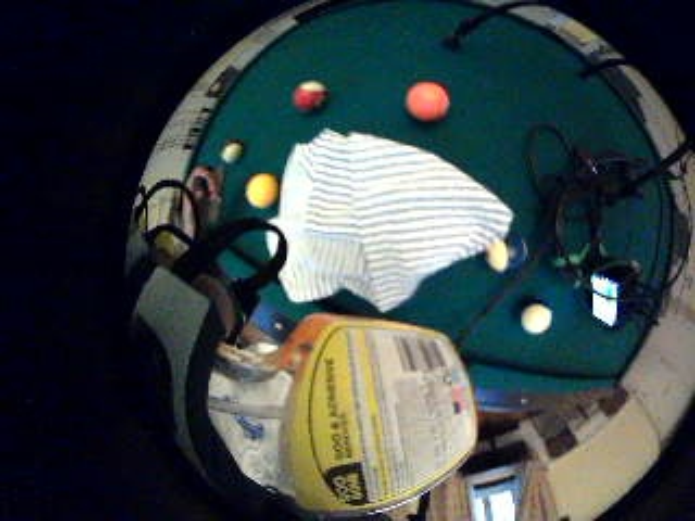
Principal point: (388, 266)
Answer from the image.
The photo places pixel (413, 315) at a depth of 26.2 cm.
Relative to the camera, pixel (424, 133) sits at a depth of 18.8 cm.
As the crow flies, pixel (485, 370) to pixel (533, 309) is 13.6 cm.
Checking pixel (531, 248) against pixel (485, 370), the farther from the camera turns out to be pixel (485, 370).
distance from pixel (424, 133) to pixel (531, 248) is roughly 23.1 cm
